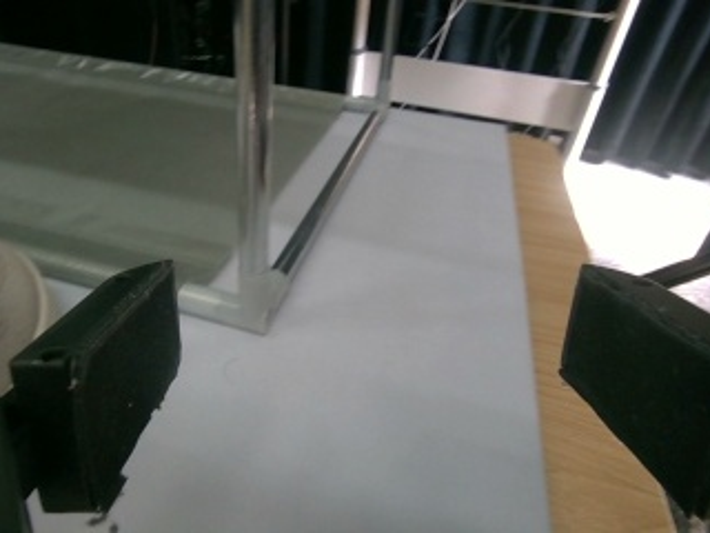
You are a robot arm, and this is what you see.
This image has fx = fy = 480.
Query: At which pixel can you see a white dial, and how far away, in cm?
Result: not in this picture
